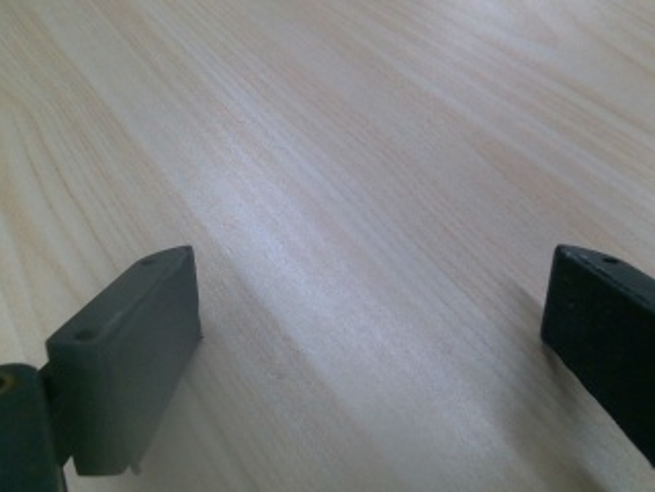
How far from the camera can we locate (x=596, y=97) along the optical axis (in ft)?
0.453

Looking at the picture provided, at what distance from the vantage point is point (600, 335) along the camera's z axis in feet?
0.245

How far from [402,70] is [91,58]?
10.5cm

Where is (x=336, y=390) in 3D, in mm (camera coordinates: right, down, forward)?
(2, 32, 98)

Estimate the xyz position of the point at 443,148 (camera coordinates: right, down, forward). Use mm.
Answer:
(34, -28, 129)

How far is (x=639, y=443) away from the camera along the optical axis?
0.068 meters

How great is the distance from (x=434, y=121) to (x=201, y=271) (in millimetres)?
81

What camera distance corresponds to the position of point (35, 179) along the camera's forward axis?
0.415 feet

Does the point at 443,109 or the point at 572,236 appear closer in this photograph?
the point at 572,236

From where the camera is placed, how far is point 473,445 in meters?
0.092

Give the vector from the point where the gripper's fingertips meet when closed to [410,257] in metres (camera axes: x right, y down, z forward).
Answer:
(0.011, -0.004, 0.001)

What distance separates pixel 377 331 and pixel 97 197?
8.4 cm

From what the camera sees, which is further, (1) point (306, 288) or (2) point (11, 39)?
(2) point (11, 39)

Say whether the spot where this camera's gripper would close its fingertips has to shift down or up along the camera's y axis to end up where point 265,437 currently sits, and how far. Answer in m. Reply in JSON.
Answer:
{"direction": "down", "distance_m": 0.034}

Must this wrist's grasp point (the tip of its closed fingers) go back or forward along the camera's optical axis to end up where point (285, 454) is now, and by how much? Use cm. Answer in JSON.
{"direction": "back", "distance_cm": 2.1}

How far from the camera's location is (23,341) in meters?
0.104

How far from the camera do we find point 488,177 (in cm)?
12.4

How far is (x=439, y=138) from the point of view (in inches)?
5.16

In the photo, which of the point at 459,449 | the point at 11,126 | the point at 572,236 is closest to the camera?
the point at 459,449

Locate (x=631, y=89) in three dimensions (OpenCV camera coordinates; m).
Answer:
(0.097, -0.050, 0.140)

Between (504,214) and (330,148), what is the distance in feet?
0.170

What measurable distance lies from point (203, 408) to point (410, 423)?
44 mm

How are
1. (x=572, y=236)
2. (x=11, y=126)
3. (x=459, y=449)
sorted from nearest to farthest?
(x=459, y=449) → (x=572, y=236) → (x=11, y=126)

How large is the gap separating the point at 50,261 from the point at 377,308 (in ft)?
0.275

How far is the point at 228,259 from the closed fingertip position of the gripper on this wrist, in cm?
3.6

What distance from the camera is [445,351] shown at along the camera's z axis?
0.332ft
